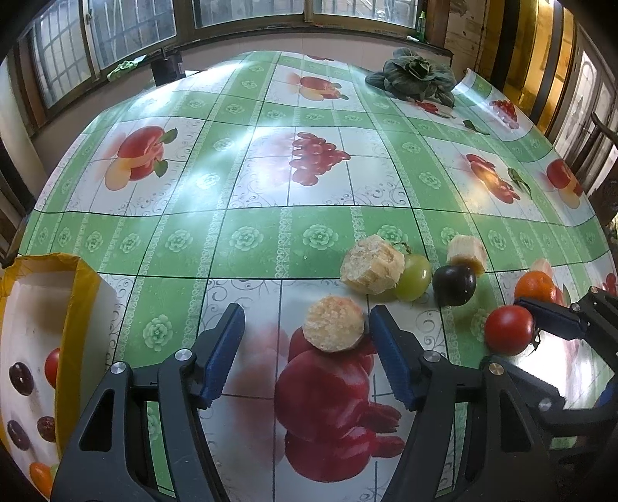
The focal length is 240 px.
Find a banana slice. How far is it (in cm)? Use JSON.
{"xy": [333, 326], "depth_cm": 11.0}
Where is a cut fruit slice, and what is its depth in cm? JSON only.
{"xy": [466, 250], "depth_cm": 12.3}
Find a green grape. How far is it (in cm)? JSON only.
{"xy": [415, 279], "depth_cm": 11.8}
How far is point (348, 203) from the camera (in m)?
0.174
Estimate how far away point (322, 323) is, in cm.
11.2
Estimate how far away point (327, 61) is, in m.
0.378
